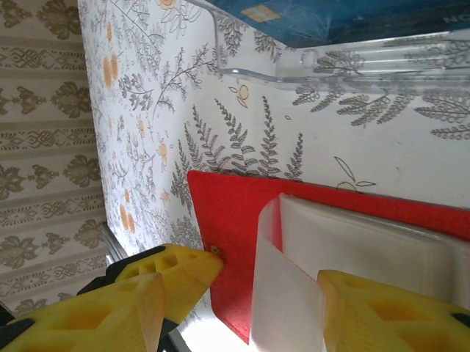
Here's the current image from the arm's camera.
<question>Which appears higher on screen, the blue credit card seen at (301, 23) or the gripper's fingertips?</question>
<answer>the blue credit card seen at (301, 23)</answer>
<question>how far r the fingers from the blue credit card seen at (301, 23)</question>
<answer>about 85 mm</answer>
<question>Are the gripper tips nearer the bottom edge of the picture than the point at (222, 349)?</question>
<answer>no</answer>
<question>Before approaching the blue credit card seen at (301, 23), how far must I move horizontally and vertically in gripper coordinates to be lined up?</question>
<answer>19 mm right and 77 mm up</answer>
